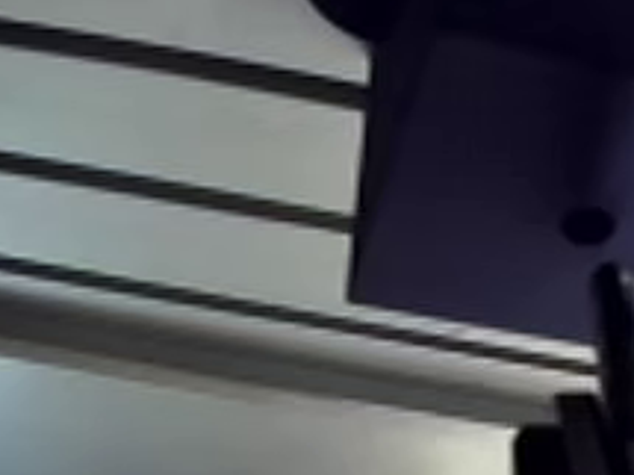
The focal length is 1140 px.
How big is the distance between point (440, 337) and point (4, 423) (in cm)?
16.9

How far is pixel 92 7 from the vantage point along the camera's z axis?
0.264m

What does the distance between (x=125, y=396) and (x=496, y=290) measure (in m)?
0.199

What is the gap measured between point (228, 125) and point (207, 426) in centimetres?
14.2

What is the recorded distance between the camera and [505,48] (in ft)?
0.558

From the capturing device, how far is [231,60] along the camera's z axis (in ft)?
0.919

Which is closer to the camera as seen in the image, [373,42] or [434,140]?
[434,140]

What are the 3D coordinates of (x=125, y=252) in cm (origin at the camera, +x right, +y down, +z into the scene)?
(-5.8, 0.4, 33.9)

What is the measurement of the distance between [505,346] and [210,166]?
11.7 centimetres

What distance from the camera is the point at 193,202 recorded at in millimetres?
319

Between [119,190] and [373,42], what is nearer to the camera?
[373,42]

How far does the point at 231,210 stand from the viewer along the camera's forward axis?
32.0cm

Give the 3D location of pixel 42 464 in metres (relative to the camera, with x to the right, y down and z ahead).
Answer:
(-0.110, 0.089, 0.436)

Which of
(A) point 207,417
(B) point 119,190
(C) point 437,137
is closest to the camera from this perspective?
(C) point 437,137

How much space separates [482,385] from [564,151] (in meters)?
0.205

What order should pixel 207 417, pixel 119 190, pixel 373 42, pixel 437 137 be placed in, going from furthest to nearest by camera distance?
pixel 207 417
pixel 119 190
pixel 373 42
pixel 437 137

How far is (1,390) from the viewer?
390 millimetres

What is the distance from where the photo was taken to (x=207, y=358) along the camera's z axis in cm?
37.5

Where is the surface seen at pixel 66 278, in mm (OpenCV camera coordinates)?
(-81, 13, 358)

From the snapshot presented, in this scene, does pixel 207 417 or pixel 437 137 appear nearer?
pixel 437 137

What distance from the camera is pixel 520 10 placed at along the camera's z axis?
175mm

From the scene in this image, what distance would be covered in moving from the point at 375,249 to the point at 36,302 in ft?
0.620

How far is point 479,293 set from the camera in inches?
8.60
